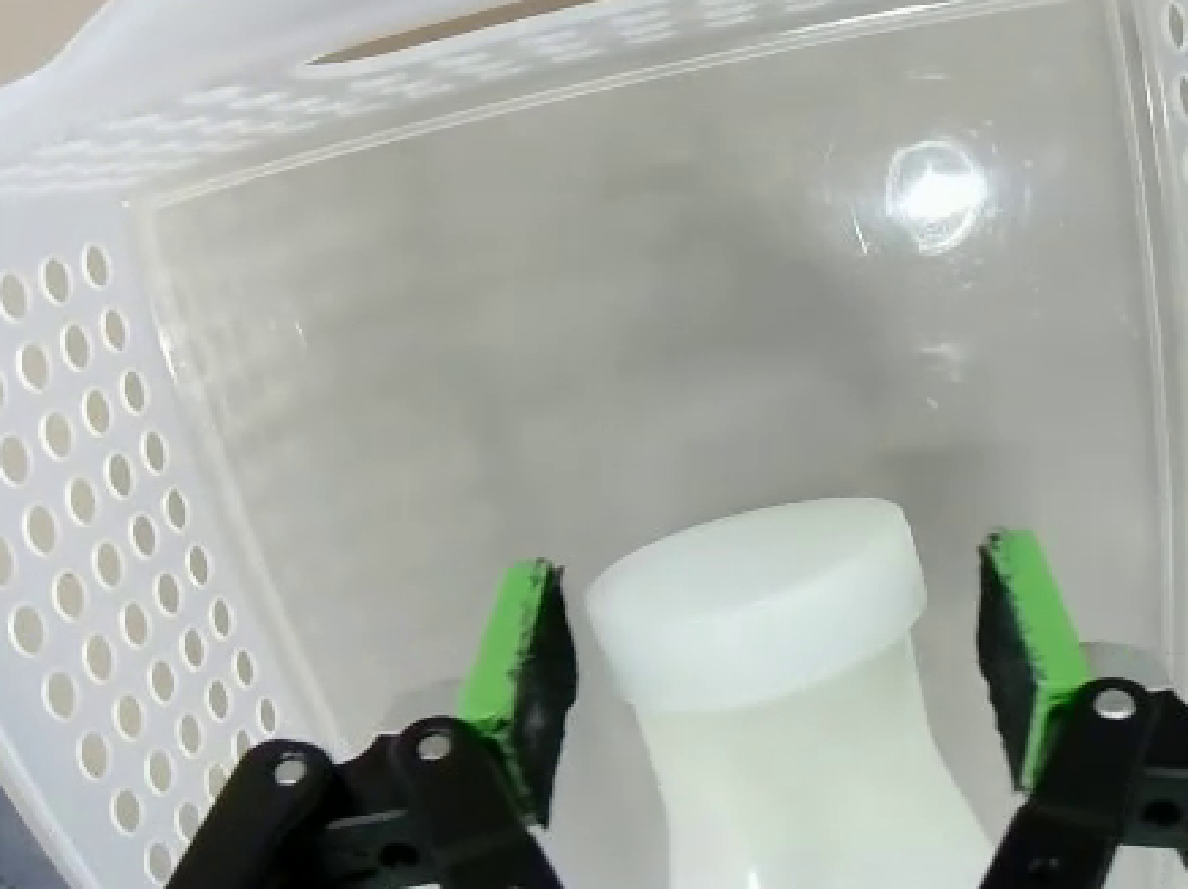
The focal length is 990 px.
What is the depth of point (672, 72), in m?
0.16
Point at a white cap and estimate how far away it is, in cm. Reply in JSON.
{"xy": [746, 607], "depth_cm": 13.3}
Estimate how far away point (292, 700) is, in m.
0.18
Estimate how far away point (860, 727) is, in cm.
13.7
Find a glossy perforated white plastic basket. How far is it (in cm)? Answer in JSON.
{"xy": [993, 172], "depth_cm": 16.3}
